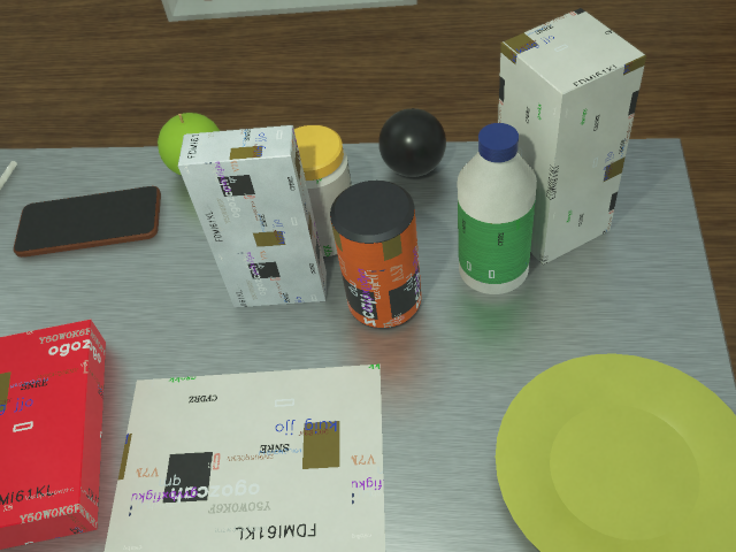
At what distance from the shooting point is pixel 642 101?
1.764m

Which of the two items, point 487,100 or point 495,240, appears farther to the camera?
point 487,100

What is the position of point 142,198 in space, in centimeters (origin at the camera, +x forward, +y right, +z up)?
(80.9, -23.1, 7.9)

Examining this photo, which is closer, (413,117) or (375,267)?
(375,267)

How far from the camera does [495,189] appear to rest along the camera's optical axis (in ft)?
1.999

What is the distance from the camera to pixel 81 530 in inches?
23.54

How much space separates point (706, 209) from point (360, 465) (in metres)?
1.187

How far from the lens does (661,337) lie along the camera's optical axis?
65.6 cm

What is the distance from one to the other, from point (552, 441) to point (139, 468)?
1.064ft

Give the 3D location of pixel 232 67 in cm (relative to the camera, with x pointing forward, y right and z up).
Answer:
(199.3, -34.0, 52.5)

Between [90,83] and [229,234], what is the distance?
156.1cm

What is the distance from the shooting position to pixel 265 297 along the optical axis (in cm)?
70.8

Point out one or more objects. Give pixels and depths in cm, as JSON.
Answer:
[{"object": "bottle", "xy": [496, 213], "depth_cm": 61.8}, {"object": "ball", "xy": [412, 143], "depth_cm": 75.0}, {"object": "box", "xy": [570, 123], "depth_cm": 59.1}]

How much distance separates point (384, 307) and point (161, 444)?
0.213m

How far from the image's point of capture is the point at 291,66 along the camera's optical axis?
6.470ft

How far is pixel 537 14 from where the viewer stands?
2.002 metres

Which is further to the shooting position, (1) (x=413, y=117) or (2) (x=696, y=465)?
(1) (x=413, y=117)

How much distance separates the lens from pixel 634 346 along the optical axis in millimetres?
654
